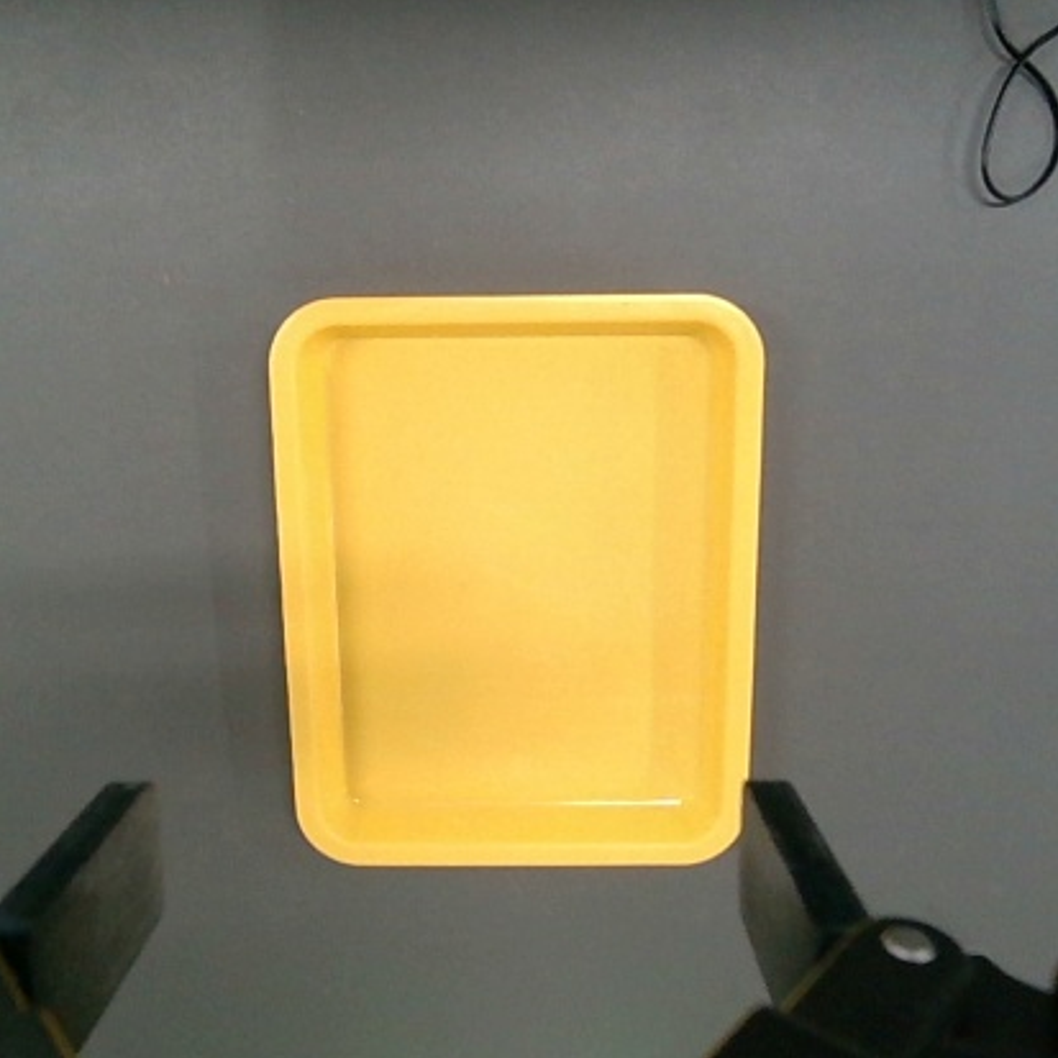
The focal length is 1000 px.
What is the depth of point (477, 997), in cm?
63.3
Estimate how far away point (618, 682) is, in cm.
58.6
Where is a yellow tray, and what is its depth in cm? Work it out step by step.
Pixel: (521, 477)
Edges: (516, 299), (522, 863)
Apparent size = sqrt((522 - 516)^2 + (863 - 299)^2) = 564 px
Real size: about 32.9 cm
Depth = focal length * real size / apparent size = 1000 * 32.9 / 564 = 58.3 cm
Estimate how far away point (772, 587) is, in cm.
57.3
